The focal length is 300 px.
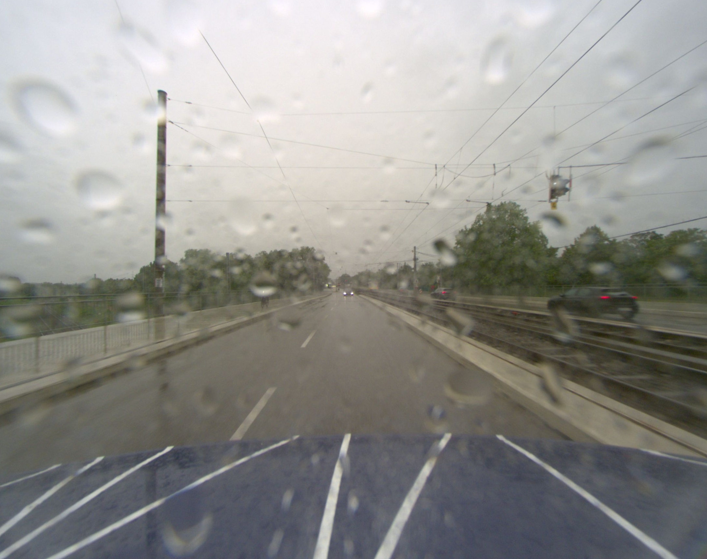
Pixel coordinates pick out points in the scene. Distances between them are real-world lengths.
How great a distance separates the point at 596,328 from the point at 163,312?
704 inches

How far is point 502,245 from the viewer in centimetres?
4314

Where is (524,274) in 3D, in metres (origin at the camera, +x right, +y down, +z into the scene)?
(23.81, -0.58, 41.77)

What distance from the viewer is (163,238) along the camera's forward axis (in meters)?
14.8

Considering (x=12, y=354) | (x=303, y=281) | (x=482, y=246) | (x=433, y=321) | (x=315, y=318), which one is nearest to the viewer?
(x=12, y=354)

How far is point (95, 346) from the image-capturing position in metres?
7.83

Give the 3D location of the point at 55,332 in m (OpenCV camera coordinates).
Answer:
(-9.25, 1.66, 9.01)

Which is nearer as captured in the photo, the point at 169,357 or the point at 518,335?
the point at 169,357

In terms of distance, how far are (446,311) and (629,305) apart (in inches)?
298

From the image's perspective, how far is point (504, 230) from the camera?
143 feet

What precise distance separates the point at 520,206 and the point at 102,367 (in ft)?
166

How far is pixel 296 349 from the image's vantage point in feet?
25.9

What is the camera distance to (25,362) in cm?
609

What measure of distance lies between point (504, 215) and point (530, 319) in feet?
115

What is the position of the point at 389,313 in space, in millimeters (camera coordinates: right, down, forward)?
(1891, 1825, 15913)

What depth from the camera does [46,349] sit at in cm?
749

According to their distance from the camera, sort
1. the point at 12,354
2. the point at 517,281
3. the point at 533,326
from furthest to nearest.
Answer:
the point at 517,281
the point at 533,326
the point at 12,354

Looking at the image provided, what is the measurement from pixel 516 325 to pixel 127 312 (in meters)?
15.5

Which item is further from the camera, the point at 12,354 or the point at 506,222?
the point at 506,222

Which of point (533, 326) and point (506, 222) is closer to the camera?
point (533, 326)

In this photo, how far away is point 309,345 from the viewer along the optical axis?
8230 millimetres

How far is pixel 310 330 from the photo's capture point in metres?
11.2

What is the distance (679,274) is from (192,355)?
61784 mm
